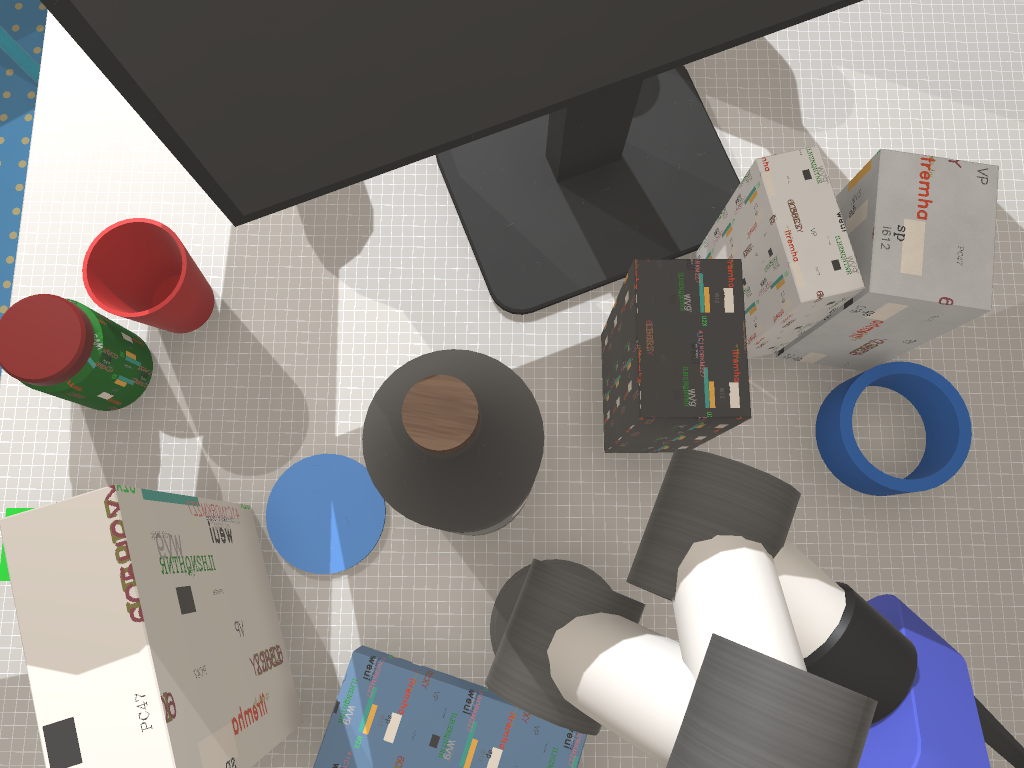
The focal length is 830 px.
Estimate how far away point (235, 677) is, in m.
0.492
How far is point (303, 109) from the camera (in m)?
0.424
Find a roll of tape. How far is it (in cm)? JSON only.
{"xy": [933, 412], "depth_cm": 62.1}
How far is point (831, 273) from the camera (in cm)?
48.7
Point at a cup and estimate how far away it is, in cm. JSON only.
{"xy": [147, 276], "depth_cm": 63.8}
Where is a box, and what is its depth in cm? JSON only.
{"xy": [675, 356], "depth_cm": 46.9}
